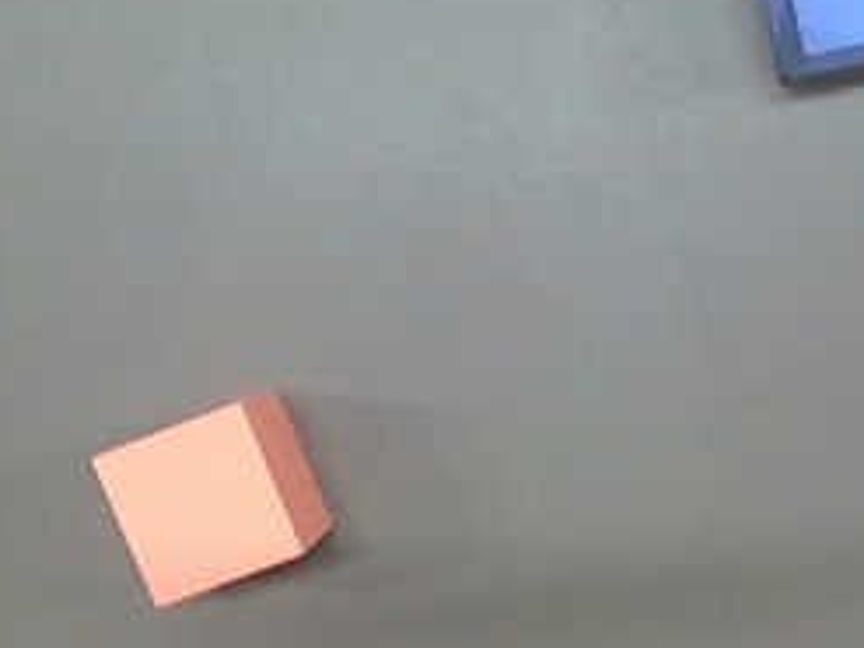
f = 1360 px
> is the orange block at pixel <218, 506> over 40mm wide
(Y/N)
Y
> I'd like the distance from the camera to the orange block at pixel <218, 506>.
Approx. 491mm
